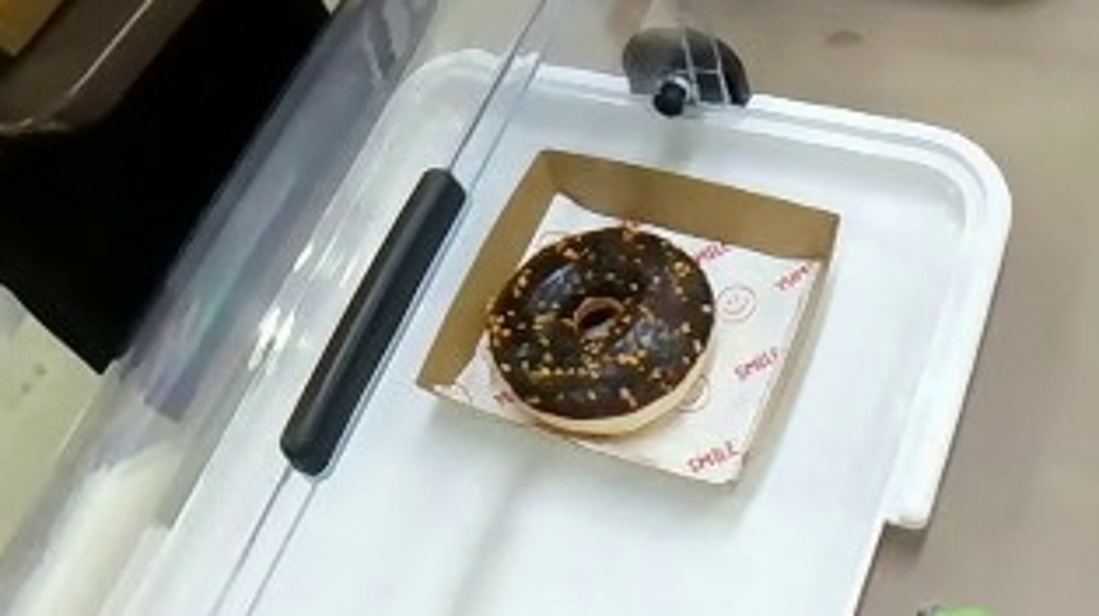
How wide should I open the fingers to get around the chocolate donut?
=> about 3.6 inches
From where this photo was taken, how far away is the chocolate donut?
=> about 20.2 inches
